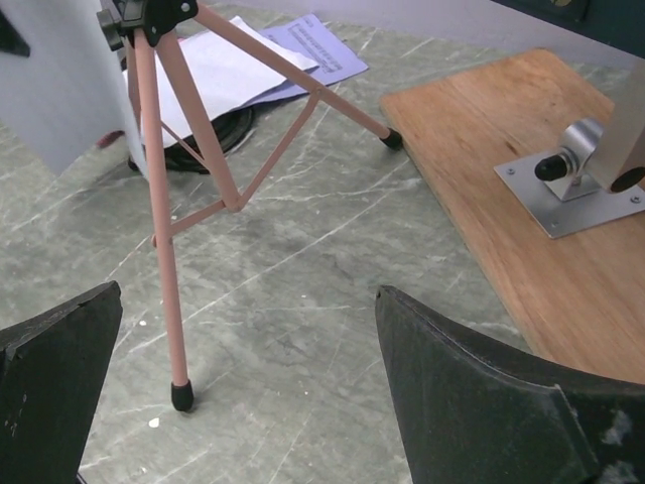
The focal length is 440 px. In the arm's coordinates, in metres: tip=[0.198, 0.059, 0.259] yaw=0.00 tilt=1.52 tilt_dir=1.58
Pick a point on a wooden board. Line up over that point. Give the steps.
Wooden board: pixel (588, 286)
Where the gripper would land: (332, 451)
Offset right in the picture ~ 0.227 m
Offset up in the picture ~ 0.113 m
Picture right, in the arm's axes = (cos(yaw), sin(yaw)) = (cos(0.00), sin(0.00)) = (1.000, 0.000)
Picture up, in the arm's axes = (-sin(yaw), cos(yaw)) = (0.000, 1.000)
Move = offset right * picture right + offset up * picture up = 0.227 * (1.000, 0.000) + 0.113 * (0.000, 1.000) = (0.227, 0.113) m
New position = tip + move = (0.198, 0.059) + (0.227, 0.113) = (0.425, 0.172) m
Distance to move = sqrt(0.227**2 + 0.113**2) = 0.254 m
Lined up to begin with (within 0.02 m)? 0.254 >= 0.02, so no
